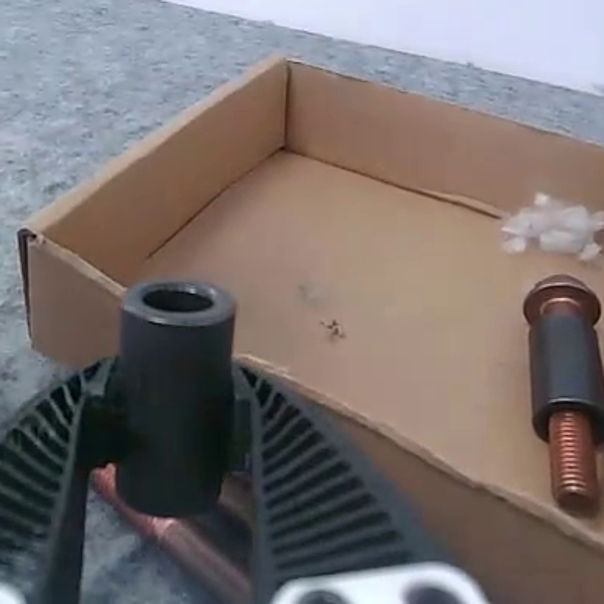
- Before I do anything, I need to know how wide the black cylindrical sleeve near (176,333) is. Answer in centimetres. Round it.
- 2 cm, roughly.
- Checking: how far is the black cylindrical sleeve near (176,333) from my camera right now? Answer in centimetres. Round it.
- 10 cm or so.
